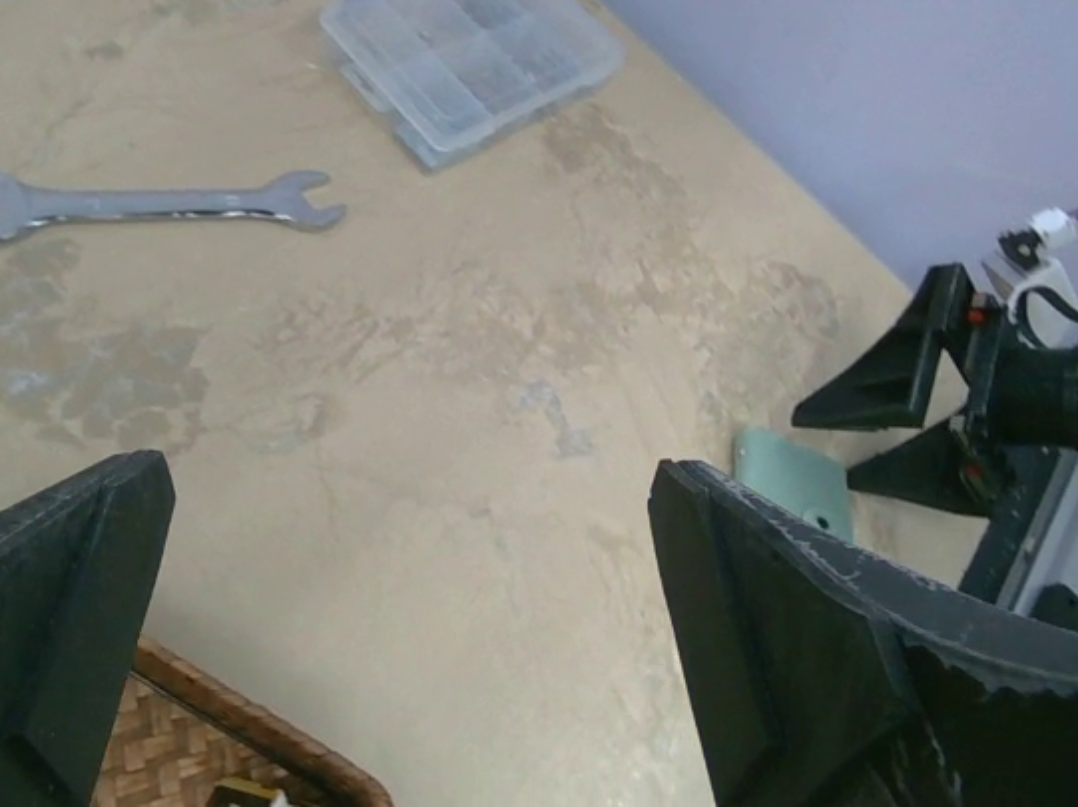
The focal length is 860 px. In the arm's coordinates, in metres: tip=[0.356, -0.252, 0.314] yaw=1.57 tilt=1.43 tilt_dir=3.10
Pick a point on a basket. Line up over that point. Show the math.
Basket: pixel (196, 738)
Going straight down, the gripper lands at: (260, 708)
Gap right in the image ≈ -0.020 m
Gap up in the image ≈ -0.002 m
Image right, in the arm's axes = (cos(yaw), sin(yaw)) = (cos(1.57), sin(1.57)) = (0.001, 1.000)
Image up, in the arm's axes = (-sin(yaw), cos(yaw)) = (-1.000, 0.001)
Move = gap right × image right + gap up × image up = -0.020 × (0.001, 1.000) + (-0.002) × (-1.000, 0.001) = (0.002, -0.020) m
Target = tip + move = (0.356, -0.252) + (0.002, -0.020) = (0.358, -0.272) m
Distance to move = √(0.002² + (-0.020)²) = 0.02010 m
Lined up already (within 0.02 m)? 0.02010 ≥ 0.02, so no
